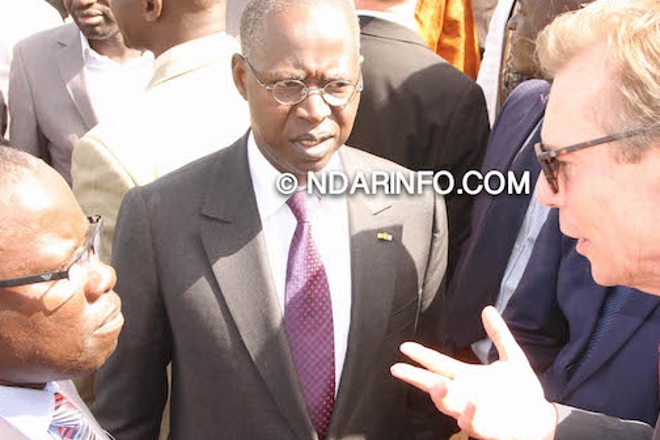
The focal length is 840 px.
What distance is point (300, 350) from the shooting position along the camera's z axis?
2.27 meters

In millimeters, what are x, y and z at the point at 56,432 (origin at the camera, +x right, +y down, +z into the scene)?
(-576, 450, 1866)

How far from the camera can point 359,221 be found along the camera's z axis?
7.71ft

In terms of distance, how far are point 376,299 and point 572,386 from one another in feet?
1.88

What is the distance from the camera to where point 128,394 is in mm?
2327

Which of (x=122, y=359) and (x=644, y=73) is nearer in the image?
(x=644, y=73)

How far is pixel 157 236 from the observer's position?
2.24 metres

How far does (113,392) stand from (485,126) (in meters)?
1.74

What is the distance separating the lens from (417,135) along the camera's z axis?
3209mm

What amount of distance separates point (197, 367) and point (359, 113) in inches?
53.8

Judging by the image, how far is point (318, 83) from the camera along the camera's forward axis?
7.77 feet

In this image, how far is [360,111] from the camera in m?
3.26

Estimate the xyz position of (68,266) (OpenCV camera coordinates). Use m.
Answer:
(-0.53, 0.09, 1.78)

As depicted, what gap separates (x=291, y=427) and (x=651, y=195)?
114 centimetres

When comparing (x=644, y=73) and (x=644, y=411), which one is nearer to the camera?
(x=644, y=73)

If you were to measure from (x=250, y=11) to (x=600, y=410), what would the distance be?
1.47m

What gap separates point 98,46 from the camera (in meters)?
3.92

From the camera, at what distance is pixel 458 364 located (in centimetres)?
193

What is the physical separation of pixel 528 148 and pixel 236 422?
1179 millimetres

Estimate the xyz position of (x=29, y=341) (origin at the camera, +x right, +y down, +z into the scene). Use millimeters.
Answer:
(-602, 243, 1768)

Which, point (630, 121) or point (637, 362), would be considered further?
point (637, 362)
